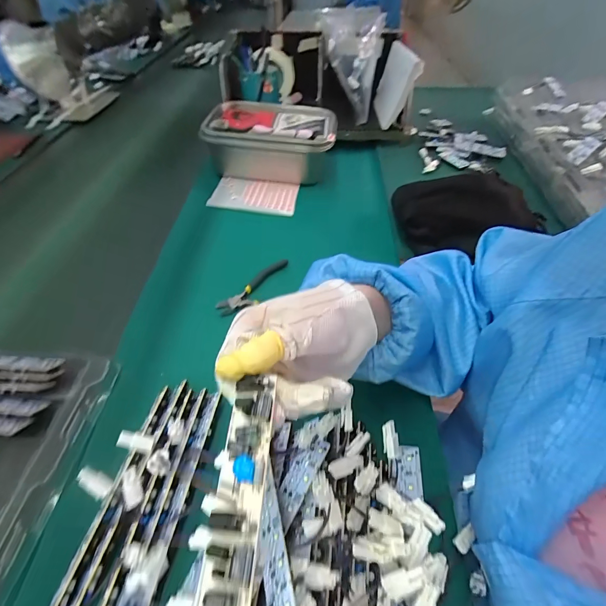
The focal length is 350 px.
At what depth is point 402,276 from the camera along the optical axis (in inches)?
12.41

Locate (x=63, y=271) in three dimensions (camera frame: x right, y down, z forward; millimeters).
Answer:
(-594, -79, 861)

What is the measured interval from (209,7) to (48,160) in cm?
144.6

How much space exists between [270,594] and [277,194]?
57.6 cm

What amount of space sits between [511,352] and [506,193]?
1.039 ft

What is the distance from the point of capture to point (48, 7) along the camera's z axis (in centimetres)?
155.4

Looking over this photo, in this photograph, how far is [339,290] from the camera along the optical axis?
24.1cm

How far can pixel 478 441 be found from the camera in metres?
0.360

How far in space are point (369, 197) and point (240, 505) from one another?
2.149ft

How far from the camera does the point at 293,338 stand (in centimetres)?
20.4

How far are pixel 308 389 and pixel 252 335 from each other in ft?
0.171

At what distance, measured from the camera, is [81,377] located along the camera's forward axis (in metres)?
0.367

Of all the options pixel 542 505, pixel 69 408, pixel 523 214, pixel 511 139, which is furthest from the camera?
pixel 511 139

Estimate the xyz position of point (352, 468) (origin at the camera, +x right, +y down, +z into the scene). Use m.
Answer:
(0.039, 0.129, 0.271)

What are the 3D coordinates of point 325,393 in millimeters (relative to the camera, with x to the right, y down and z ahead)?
(13, 50, 193)

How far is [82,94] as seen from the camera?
2.988 ft

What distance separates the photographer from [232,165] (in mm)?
642

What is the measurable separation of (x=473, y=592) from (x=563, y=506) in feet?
0.455

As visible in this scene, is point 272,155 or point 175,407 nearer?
point 175,407

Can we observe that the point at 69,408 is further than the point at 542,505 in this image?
Yes

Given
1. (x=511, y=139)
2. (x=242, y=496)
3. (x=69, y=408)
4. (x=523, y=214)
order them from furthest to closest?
(x=511, y=139)
(x=523, y=214)
(x=69, y=408)
(x=242, y=496)

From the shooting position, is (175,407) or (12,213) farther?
(12,213)

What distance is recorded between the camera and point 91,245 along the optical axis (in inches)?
34.00
